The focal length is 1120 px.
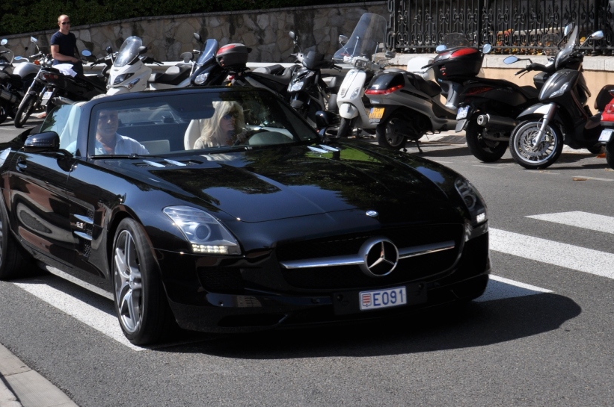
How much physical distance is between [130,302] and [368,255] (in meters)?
1.40

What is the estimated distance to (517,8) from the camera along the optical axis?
57.3 ft

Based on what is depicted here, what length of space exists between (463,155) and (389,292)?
9543mm

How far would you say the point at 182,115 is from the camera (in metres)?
7.21

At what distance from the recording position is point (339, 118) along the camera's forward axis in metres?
15.6

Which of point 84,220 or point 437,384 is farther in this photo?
point 84,220

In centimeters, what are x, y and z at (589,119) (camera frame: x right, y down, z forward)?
(328, -98, 1285)

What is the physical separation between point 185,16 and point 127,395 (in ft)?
86.3

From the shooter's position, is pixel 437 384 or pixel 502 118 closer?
pixel 437 384

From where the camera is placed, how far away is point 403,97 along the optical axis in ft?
46.7

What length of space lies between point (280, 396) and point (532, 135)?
8616 millimetres

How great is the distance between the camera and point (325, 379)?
5.42 meters

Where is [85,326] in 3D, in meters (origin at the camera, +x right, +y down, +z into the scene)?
(-1.32, 0.74, 6.74)

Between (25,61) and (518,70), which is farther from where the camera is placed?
(25,61)

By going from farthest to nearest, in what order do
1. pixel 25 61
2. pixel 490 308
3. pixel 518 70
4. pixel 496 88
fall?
pixel 25 61 → pixel 518 70 → pixel 496 88 → pixel 490 308

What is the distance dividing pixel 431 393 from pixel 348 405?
1.30 feet

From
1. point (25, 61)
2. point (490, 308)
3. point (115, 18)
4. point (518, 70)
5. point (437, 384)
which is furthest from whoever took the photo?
point (115, 18)

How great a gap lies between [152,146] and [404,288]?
6.97 ft

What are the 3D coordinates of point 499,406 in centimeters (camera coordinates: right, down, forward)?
(84, 89, 489)

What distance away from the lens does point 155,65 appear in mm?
22543

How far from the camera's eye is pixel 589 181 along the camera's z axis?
1208 centimetres

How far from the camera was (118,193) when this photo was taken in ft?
20.7

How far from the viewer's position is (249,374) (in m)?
5.59
